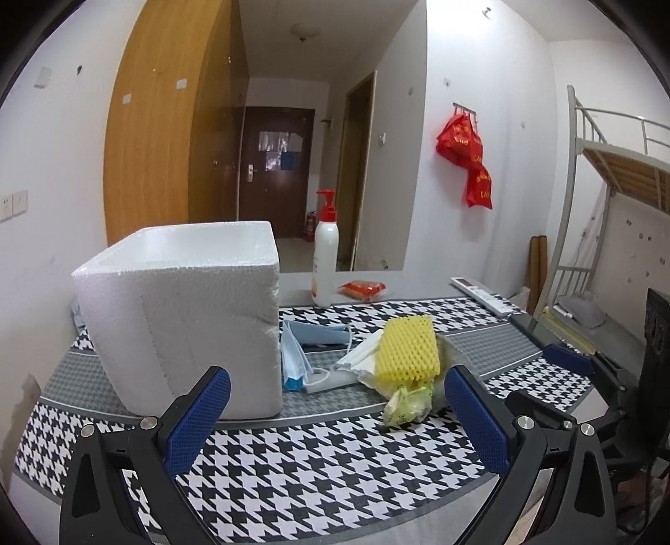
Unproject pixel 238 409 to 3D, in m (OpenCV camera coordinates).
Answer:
(-0.094, 0.113, 0.215)

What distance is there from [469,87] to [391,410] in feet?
6.18

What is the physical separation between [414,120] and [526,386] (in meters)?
1.55

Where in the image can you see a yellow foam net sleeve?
(408,346)

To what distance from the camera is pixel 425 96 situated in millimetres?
1116

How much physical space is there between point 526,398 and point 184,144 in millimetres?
1531

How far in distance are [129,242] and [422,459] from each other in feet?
1.21

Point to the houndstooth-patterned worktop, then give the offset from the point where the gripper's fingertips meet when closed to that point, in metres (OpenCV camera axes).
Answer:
(292, 473), offset (-0.038, 0.122, 0.049)

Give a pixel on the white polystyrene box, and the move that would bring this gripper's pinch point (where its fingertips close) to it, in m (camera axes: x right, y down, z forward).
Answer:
(184,318), offset (-0.111, -0.015, 0.033)

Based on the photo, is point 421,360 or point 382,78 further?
point 382,78

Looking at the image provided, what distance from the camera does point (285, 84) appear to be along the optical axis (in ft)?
9.37

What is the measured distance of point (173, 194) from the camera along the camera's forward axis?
1.11 m

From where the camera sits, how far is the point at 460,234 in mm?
1564

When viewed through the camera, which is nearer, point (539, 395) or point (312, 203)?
point (539, 395)

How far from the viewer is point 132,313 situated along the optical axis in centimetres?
14.7

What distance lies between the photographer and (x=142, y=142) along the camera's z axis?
919mm

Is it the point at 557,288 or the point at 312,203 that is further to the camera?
the point at 312,203

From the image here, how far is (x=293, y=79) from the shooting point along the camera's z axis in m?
2.84

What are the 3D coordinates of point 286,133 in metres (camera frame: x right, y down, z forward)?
(-0.742, -2.309, 3.205)

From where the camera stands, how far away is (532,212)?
1.69m
